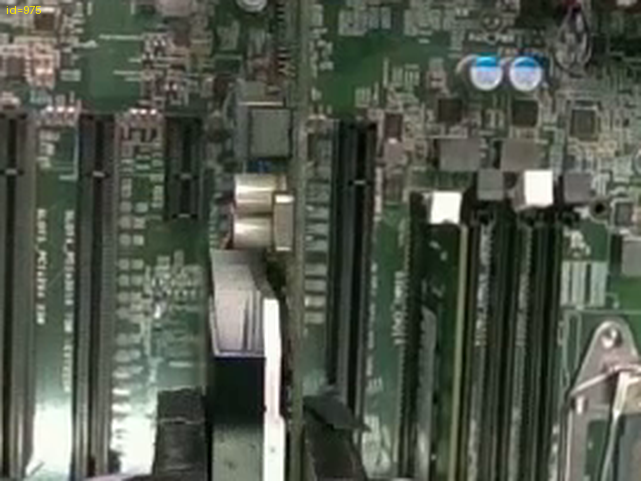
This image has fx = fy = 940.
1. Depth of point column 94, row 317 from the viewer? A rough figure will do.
Looks like 0.23 meters.
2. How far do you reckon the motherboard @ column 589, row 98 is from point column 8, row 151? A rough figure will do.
Best guess: 0.14 meters.
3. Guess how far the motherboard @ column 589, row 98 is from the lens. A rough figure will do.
0.24 meters or so.
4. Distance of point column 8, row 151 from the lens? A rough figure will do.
0.21 meters, roughly.
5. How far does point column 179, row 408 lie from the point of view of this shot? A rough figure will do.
Roughly 0.14 meters.
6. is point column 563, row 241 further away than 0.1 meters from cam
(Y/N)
Y
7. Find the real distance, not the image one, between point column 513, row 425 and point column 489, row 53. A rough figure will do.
Estimated: 0.09 meters.
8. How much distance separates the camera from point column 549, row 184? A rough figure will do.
It's 0.22 meters away.
